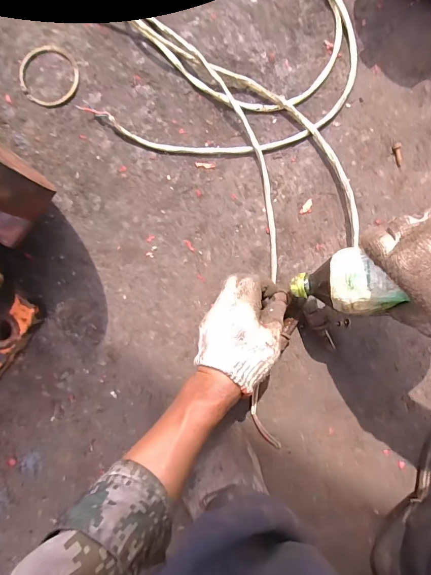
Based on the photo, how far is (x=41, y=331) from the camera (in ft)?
1.58

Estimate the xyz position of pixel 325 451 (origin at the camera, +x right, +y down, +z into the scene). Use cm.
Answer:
(15.6, 23.2, 48.0)

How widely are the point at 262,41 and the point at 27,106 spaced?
0.34m

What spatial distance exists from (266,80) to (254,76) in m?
0.02

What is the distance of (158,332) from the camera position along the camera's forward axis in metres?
0.48

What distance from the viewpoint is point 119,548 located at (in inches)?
10.69

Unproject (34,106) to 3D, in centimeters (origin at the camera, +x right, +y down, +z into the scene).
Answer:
(-25.0, -25.0, 46.9)

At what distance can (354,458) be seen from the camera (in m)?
0.48

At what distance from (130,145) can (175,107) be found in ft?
0.27

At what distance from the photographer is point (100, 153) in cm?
47.7

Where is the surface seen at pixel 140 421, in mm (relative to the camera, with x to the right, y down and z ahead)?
(-105, 189, 478)

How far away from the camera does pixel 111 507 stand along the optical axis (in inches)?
11.32

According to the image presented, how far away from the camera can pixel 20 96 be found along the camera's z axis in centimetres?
46.9

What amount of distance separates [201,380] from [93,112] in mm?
389

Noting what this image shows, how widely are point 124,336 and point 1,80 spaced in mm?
394

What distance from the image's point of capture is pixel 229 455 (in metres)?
0.44

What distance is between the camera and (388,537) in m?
0.47

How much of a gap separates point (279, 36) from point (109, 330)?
47.3 centimetres
